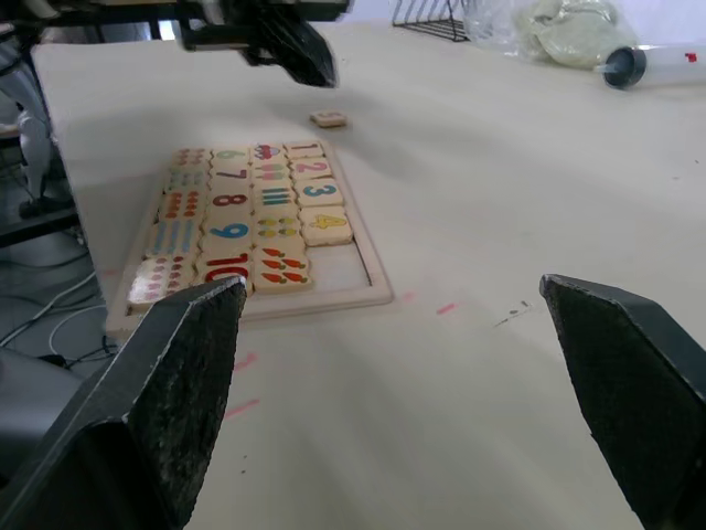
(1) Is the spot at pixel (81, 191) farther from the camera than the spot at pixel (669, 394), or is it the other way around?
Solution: The spot at pixel (81, 191).
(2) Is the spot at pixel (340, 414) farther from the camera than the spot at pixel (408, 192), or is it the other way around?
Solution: The spot at pixel (408, 192).
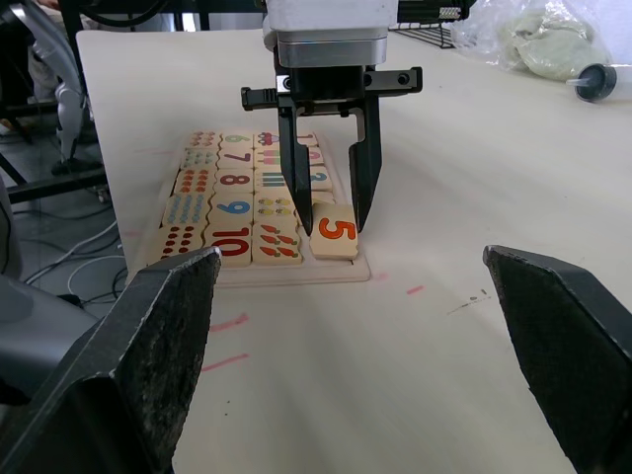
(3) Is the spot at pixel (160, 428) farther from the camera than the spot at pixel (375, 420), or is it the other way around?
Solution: The spot at pixel (375, 420).
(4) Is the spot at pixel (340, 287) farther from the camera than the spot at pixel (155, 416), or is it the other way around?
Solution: The spot at pixel (340, 287).
